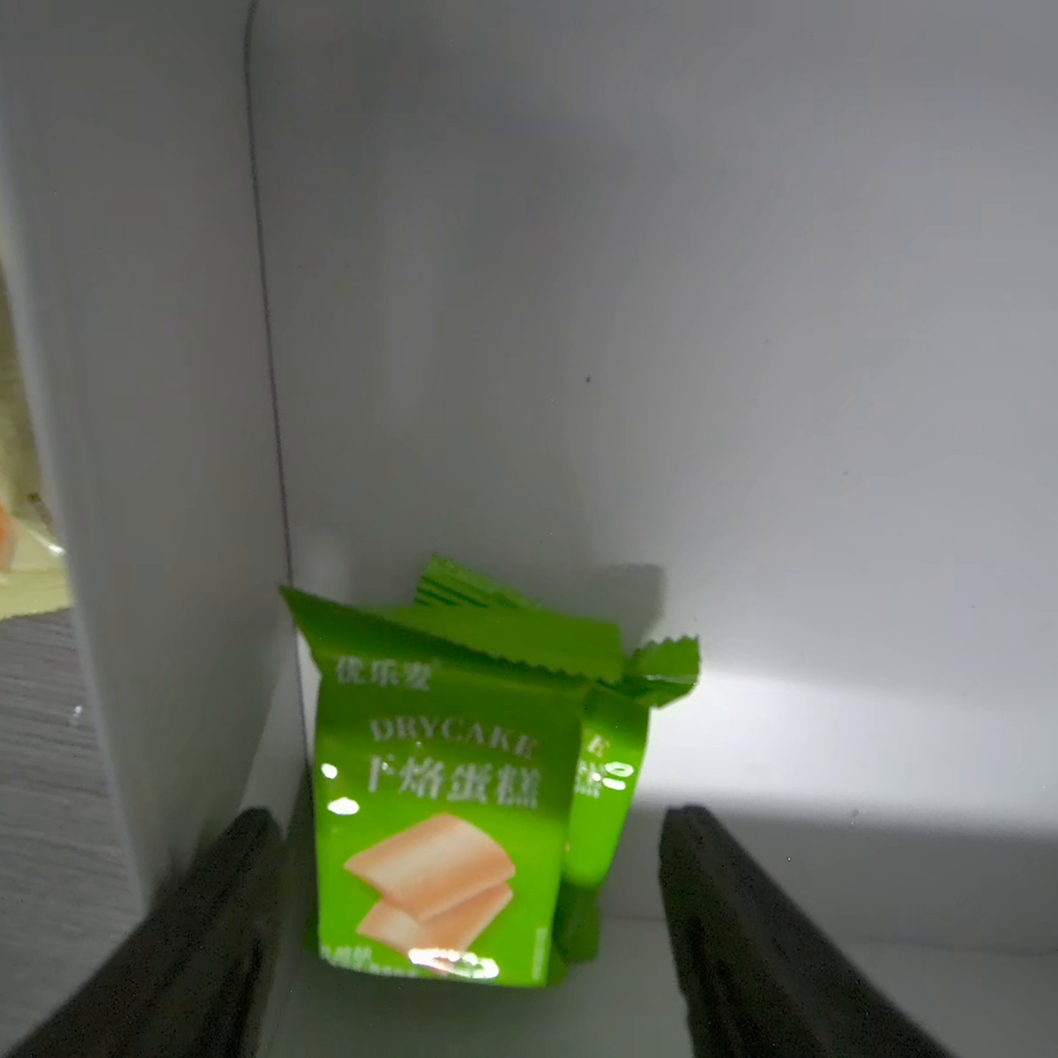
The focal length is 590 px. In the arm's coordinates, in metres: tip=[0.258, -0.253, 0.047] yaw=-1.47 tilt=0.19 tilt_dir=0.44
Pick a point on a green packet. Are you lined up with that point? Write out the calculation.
Green packet: pixel (455, 692)
Where the gripper would land: (453, 845)
Error right in the picture ≈ -0.001 m
Error up in the picture ≈ 0.024 m
Picture right, in the arm's axes = (cos(yaw), sin(yaw)) = (cos(-1.47), sin(-1.47)) = (0.101, -0.995)
Picture up, in the arm's axes = (-sin(yaw), cos(yaw)) = (0.995, 0.101)
Move = error right · picture right + error up · picture up = -0.001 · (0.101, -0.995) + 0.024 · (0.995, 0.101) = (0.024, 0.003) m
Goal = tip + move = (0.258, -0.253) + (0.024, 0.003) = (0.282, -0.250) m
Distance to move = √(0.024² + 0.003²) = 0.024 m
Lined up (within 0.02 m)? 0.024 ≥ 0.02, so no
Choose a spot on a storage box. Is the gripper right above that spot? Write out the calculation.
Storage box: pixel (772, 321)
Where the gripper would land: (453, 845)
Error right in the picture ≈ 0.050 m
Error up in the picture ≈ 0.076 m
Picture right, in the arm's axes = (cos(yaw), sin(yaw)) = (cos(-1.47), sin(-1.47)) = (0.101, -0.995)
Picture up, in the arm's axes = (-sin(yaw), cos(yaw)) = (0.995, 0.101)
Move = error right · picture right + error up · picture up = 0.050 · (0.101, -0.995) + 0.076 · (0.995, 0.101) = (0.081, -0.042) m
Goal = tip + move = (0.258, -0.253) + (0.081, -0.042) = (0.339, -0.295) m
Distance to move = √(0.081² + (-0.042)²) = 0.091 m
Lined up (within 0.02 m)? 0.091 ≥ 0.02, so no
